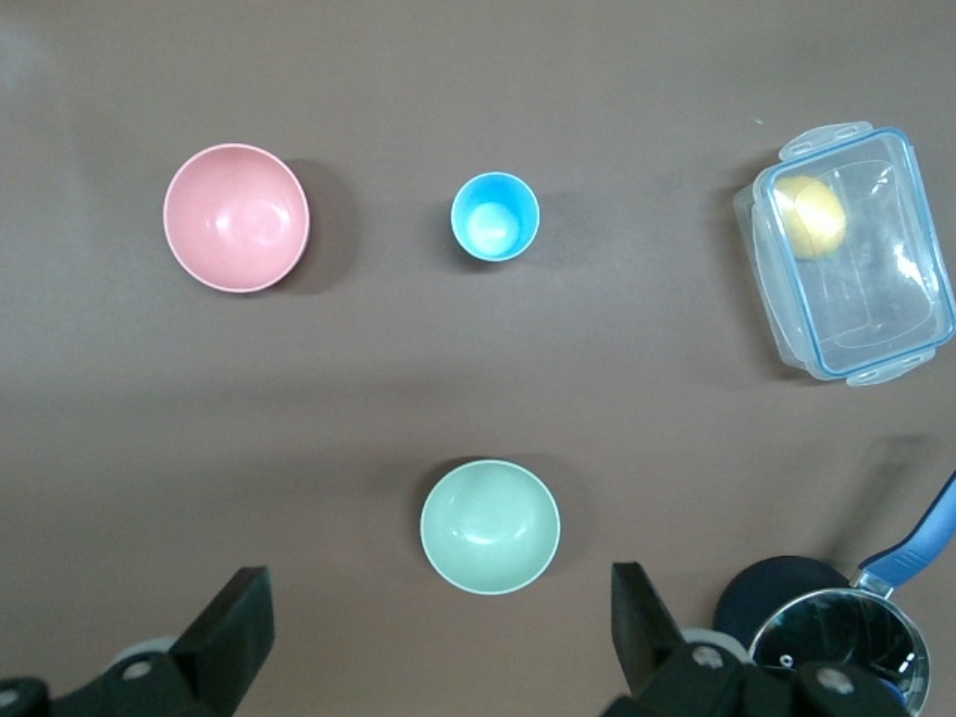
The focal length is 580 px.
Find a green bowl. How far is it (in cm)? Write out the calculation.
Pixel: (489, 514)
Endpoints: (420, 527), (559, 527)
Size in the image = 559 - 420 = 139 px
Actual size ~ 13.8 cm
Distance from the camera = focal length * actual size / size in the image = 580 * 13.8 / 139 = 57.6 cm
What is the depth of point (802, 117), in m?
0.564
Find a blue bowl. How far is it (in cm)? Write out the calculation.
Pixel: (496, 212)
Endpoints: (495, 172), (495, 260)
Size in the image = 260 - 172 = 88 px
Actual size ~ 8.4 cm
Distance from the camera = focal length * actual size / size in the image = 580 * 8.4 / 88 = 55.4 cm
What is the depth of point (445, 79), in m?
0.565
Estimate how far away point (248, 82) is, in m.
0.567
